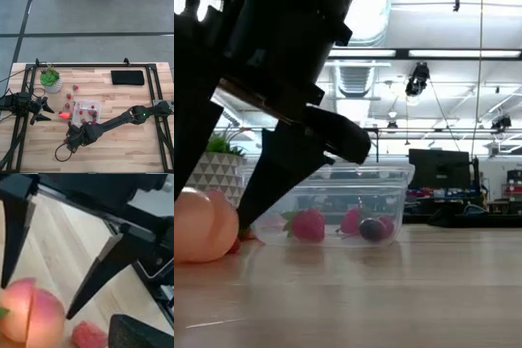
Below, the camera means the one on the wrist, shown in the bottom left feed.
Estimate the camera's range to the spot at pixel x=4, y=271. Report lengths in inches. Leave out the unit.
Answer: 11.3
Measure how far the spot at pixel x=32, y=322 and the spot at pixel x=45, y=318 are from each other. Report lengths in inches. Leave out the unit.
Answer: 0.4
How far from the camera would you say the spot at pixel x=69, y=237 is? Report lengths in inches. Leave out the unit.
Answer: 18.5
